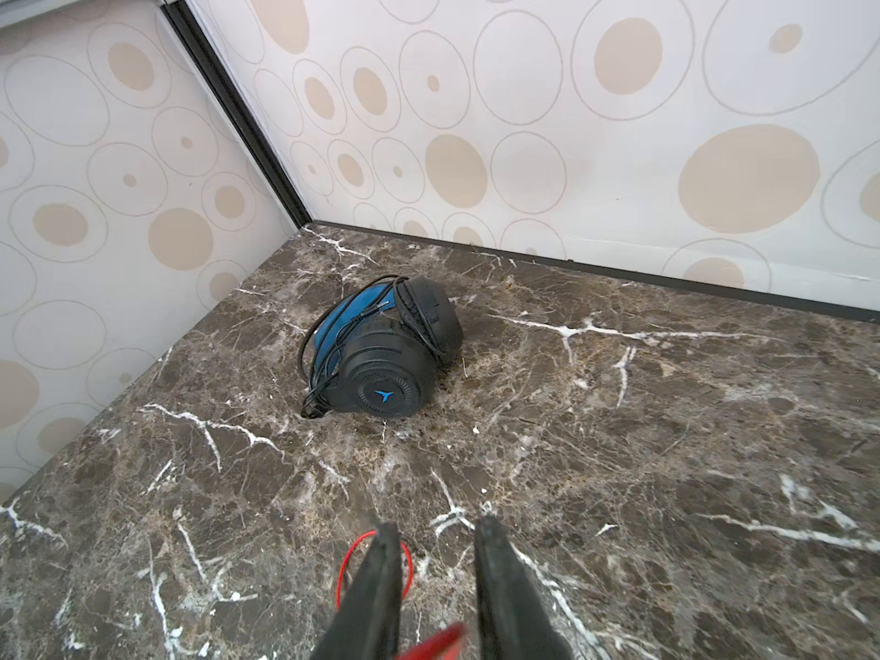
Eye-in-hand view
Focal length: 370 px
To line the gripper up with the black headphones at column 386, row 335, it needs to move 47 mm left.
In the pointing direction, the distance still to close between the jaws and the black headphones at column 386, row 335 is 257 mm.
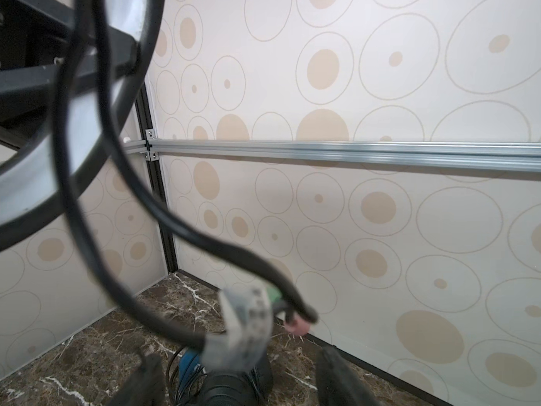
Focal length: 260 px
To line the gripper up with the black headphones at column 217, row 400, it needs to move 36 mm left.
In the pointing direction, the distance still to close between the jaws and the black headphones at column 217, row 400 is 192 mm.
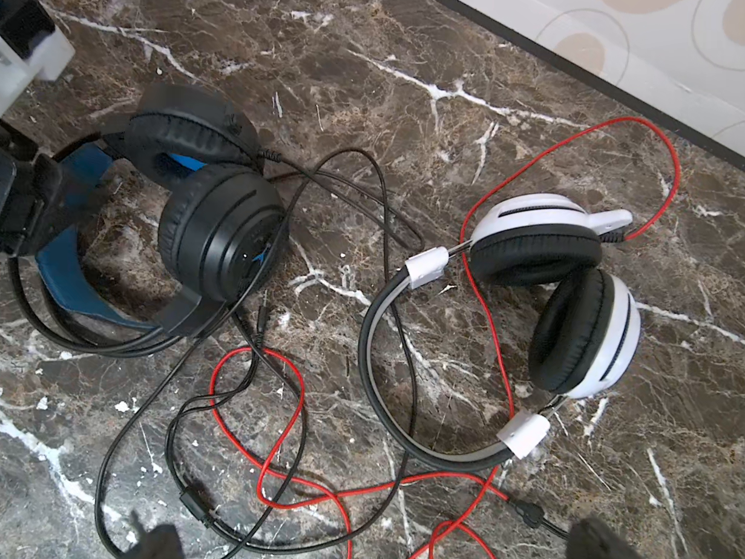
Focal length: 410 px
To line the gripper up with the close black headphones at column 537, row 237, it needs to move 120 mm right.
In the pointing direction, the distance still to close between the jaws and the ear cup at column 574, row 318 is 195 mm.
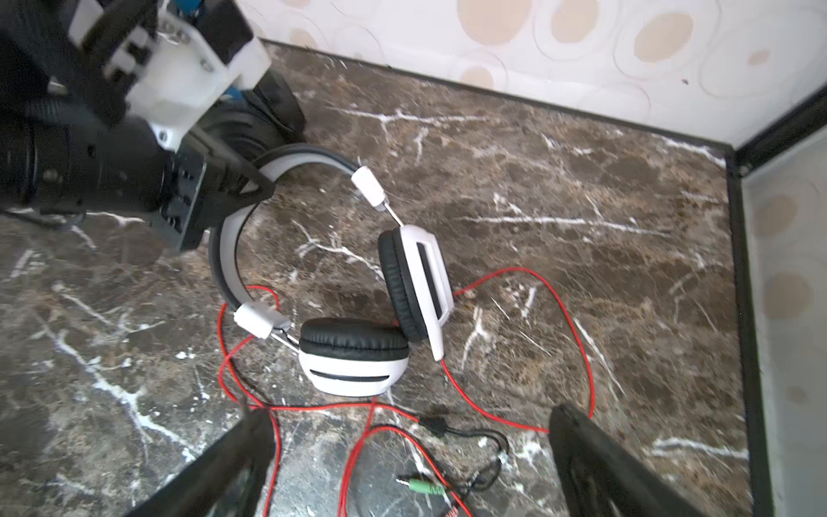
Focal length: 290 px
To line the gripper up with the green plug at column 423, row 487, it needs to move 12 mm right.
In the pointing direction, the distance still to close between the jaws and the white headphones at column 351, row 352 is 100 mm.
